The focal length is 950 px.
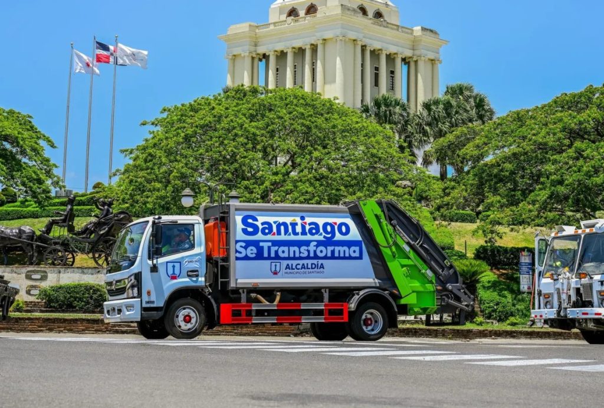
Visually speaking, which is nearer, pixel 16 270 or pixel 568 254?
pixel 568 254

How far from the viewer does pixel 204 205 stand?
771 inches

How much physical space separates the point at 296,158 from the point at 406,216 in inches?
884

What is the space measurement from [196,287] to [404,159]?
1043 inches

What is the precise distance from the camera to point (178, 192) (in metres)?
41.5

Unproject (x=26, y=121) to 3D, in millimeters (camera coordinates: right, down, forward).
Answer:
(-14353, -4307, 49406)

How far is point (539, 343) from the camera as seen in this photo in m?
22.0

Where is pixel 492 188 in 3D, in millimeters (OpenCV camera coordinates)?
(8052, -674, 40094)

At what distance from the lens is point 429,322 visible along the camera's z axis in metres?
23.6

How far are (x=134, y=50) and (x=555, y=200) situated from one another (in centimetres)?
5049

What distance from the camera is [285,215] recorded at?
62.4ft

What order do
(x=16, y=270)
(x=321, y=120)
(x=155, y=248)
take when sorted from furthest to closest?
(x=321, y=120) > (x=16, y=270) > (x=155, y=248)

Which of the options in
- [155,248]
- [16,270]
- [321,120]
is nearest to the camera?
[155,248]

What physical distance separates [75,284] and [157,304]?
15.4m

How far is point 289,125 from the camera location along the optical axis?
4322cm

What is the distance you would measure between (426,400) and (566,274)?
12520 mm

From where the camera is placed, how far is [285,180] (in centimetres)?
4072

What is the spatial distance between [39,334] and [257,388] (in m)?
14.5

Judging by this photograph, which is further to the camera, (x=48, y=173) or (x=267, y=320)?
(x=48, y=173)

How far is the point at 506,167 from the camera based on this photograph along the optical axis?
3884cm

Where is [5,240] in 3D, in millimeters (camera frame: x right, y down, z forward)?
(-11974, 1474, 38188)

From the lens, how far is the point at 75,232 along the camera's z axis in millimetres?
37281
